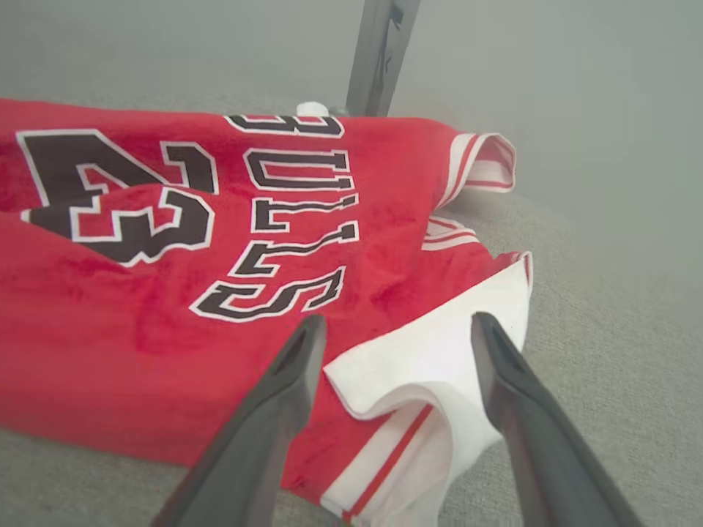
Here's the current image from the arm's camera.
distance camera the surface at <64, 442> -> 12.9 cm
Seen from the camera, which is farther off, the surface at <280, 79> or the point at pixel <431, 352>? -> The surface at <280, 79>
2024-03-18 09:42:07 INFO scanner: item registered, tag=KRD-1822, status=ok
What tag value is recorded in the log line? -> The tag recorded is KRD-1822.
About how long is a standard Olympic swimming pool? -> A standard Olympic swimming pool is 50 metres long.
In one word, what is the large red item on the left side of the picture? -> Jersey
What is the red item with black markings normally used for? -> Wearing on the upper body
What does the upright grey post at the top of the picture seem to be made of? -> It seems to be made of metal.
